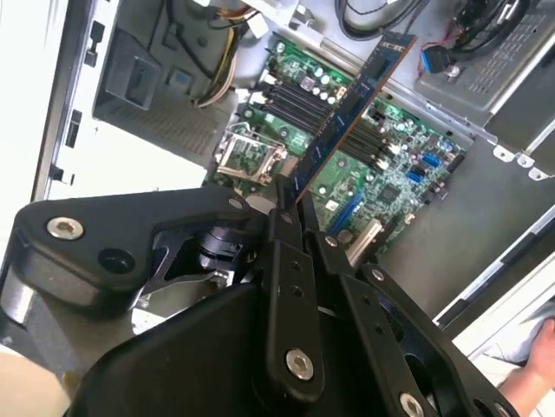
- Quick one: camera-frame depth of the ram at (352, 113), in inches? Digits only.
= 5.2
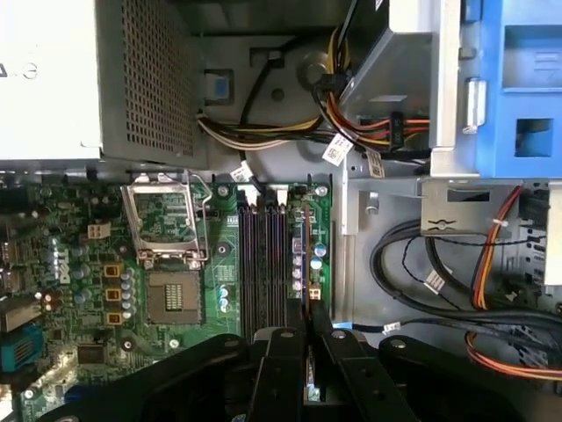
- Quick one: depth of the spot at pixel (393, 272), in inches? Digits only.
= 10.8
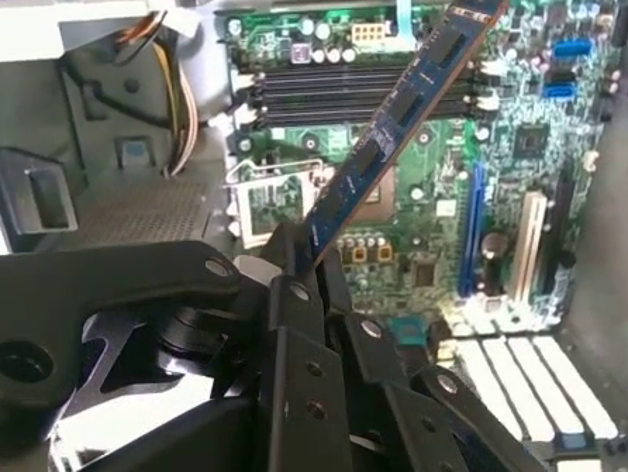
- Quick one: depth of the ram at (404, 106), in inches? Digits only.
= 5.5
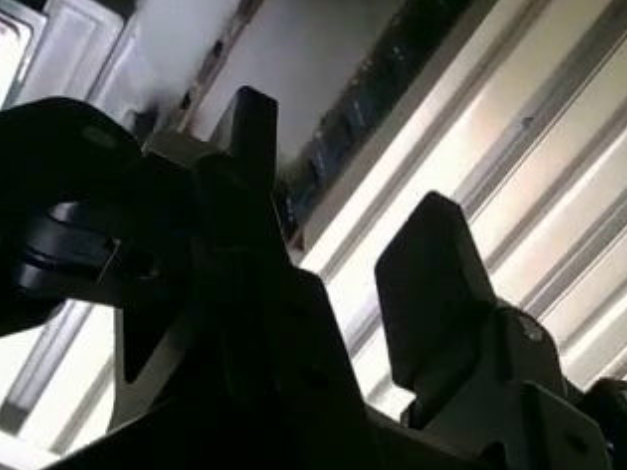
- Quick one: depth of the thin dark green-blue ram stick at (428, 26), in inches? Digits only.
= 6.9
